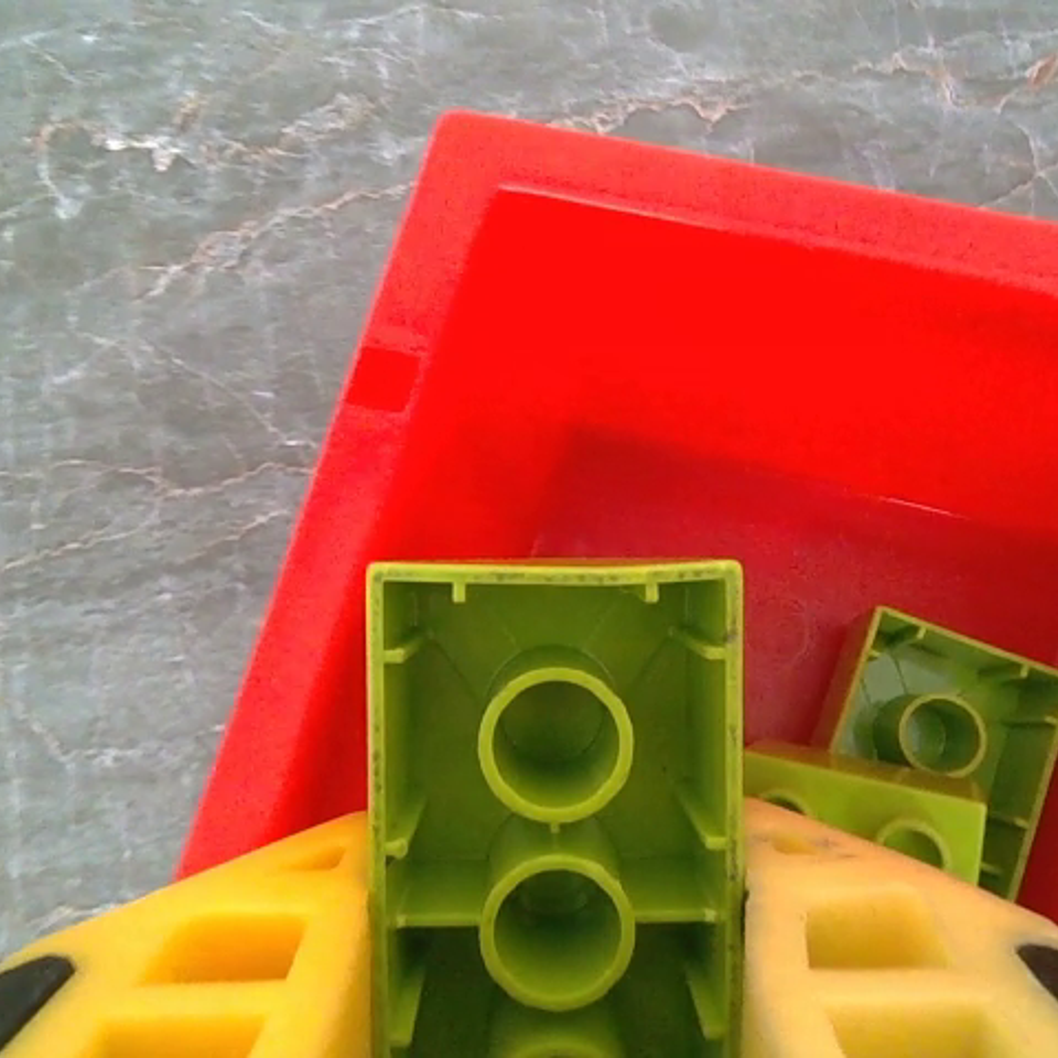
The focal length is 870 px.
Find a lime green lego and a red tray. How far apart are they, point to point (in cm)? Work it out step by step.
Lime green lego: pixel (556, 704), depth ≈ 8.2 cm
Red tray: pixel (992, 424), depth ≈ 12.3 cm
Gap across the image ≈ 7.0 cm
Depth gap = 12.3 − 8.2 = 4.1 cm
Total distance = √(gap across the image² + depth gap²) = √(7.0² + 4.1²) = 8.1 cm
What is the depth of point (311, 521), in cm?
9.4
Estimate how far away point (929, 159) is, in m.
0.179
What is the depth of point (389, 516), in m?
0.097
